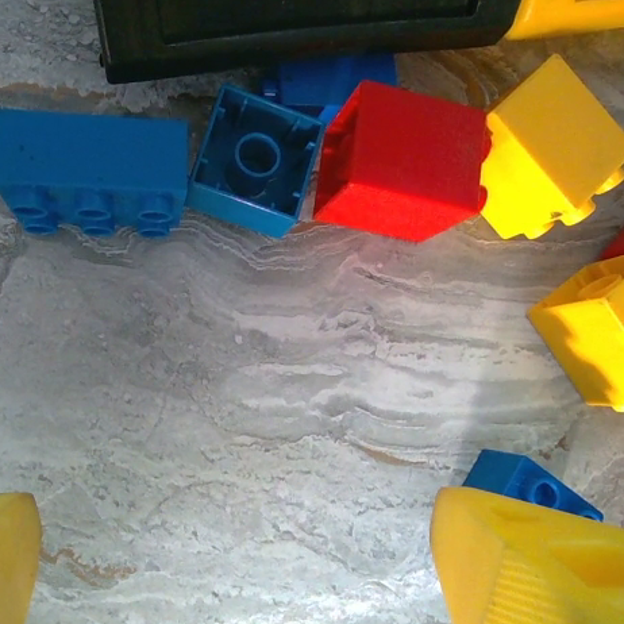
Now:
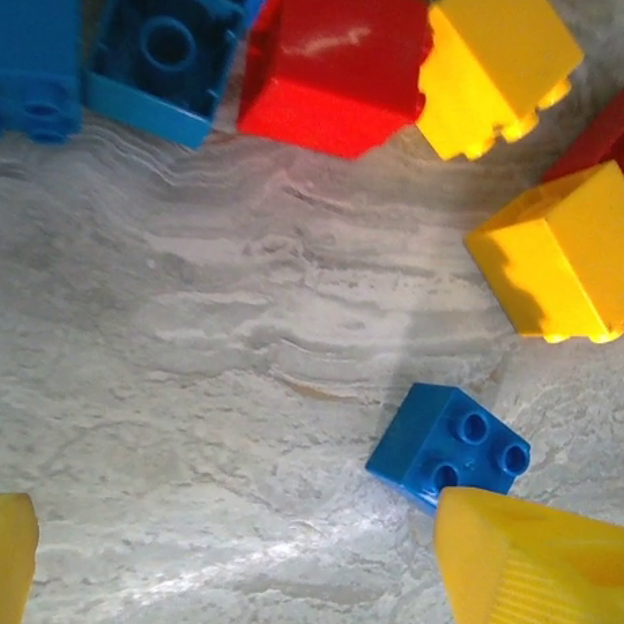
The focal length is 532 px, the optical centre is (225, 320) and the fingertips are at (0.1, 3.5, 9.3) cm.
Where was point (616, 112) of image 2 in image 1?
out of view
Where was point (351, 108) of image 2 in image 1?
[419, 204]
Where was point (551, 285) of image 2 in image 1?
[615, 358]
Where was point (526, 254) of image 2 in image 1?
[588, 329]
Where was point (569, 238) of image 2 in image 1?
out of view
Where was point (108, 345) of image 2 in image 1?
[200, 411]
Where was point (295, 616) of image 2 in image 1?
out of view
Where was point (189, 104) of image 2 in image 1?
[276, 205]
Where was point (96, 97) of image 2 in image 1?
[196, 200]
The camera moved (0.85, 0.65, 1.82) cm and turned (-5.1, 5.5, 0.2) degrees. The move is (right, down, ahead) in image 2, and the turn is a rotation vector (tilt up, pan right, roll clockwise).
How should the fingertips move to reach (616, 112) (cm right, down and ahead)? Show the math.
Match in image 1: out of view, so can't triangulate
Estimated depth ≈ 16.9 cm
Right of the camera ≈ 12.6 cm
Down from the camera ≈ -6.7 cm
From the fingertips = (right, down, depth) - fingertips = (12.6, -6.7, 16.9) - (0.1, 3.5, 9.3) = (12.5, -10.2, 7.6) cm
If I closed now, would that point be between the fingertips? no
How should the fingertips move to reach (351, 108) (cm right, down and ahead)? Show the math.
Match in image 1: (419, 204)
Lens distortion: small
Without the rotation = (419, 204) rotated by (5.1, -5.5, -0.2) degrees = (366, 157)
Shift in y = 157 - 108 = 49 px
Pixels from centre = 157 - 320 = -163 px
Depth = (focal length * move down - pixels from centre * move ahead) / shift = (532 * 0.65 - (-163) * 1.82) / 49 = (345.8 - (-296.66)) / 49 = 642.46 / 49 = 13.1 cm
Right of the camera = (x - centre x) * depth / focal length = (351 - 225) * 13.1 / 532 = 3.1 cm
Down from the camera = (y - centre y) * depth / focal length = (108 - 320) * 13.1 / 532 = -5.2 cm
From the fingertips = (right, down, depth) - fingertips = (3.1, -5.2, 13.1) - (0.1, 3.5, 9.3) = (3.0, -8.7, 3.8) cm
If I closed now, would that point be between the fingertips? no
